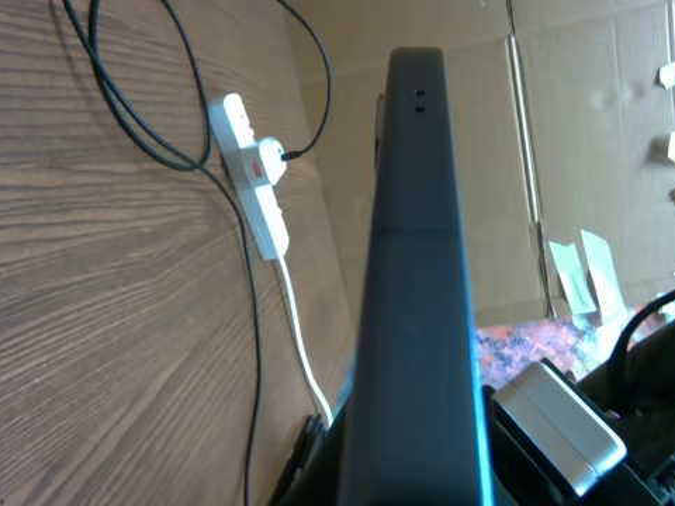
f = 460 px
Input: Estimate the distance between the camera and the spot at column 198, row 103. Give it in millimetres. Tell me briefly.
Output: Approximately 512 millimeters.
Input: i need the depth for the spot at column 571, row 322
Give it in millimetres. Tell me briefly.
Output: 969 millimeters, roughly.
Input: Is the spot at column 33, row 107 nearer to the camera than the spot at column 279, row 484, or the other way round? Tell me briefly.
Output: That would be the spot at column 33, row 107.
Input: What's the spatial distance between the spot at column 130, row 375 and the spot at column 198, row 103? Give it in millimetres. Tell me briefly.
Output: Close to 306 millimeters.
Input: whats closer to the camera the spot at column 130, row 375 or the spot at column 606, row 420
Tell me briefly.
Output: Pretty sure it's the spot at column 606, row 420.
